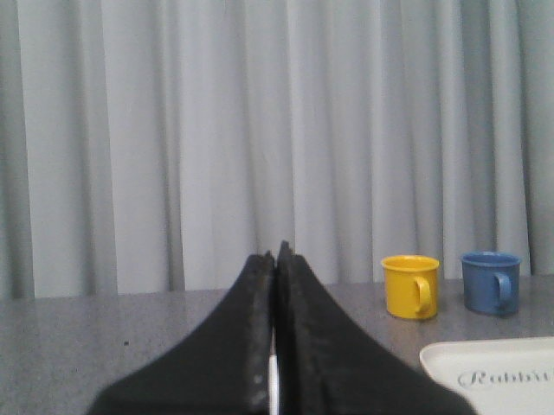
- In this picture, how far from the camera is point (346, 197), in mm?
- roughly 741 mm
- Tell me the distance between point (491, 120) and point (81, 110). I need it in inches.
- roughly 28.1 in
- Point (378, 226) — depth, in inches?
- roughly 28.7 in
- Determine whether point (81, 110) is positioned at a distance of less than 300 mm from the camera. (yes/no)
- no
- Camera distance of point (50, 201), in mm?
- roughly 740 mm
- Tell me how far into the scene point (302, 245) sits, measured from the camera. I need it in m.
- roughly 0.735 m
